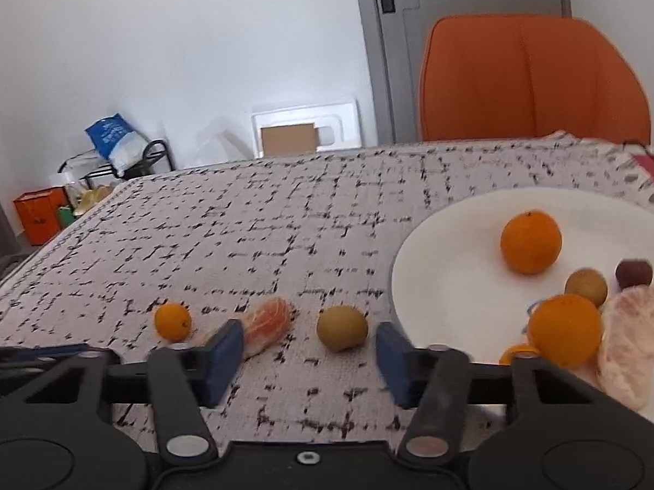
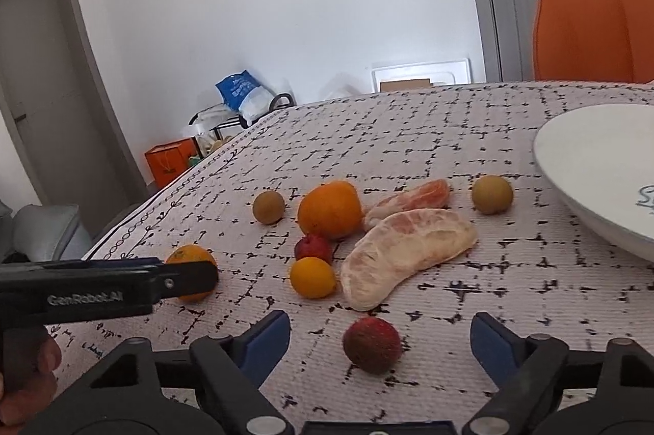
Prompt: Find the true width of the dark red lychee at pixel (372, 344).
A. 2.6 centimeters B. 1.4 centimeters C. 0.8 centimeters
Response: A

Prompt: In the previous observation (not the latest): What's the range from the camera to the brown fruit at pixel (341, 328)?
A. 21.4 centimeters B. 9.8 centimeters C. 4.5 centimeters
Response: A

